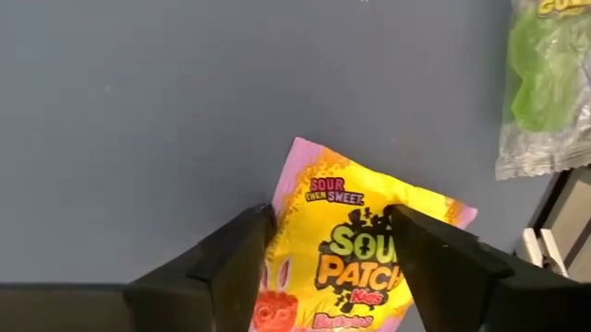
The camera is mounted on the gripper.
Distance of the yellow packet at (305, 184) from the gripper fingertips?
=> Looks like 0.8in.
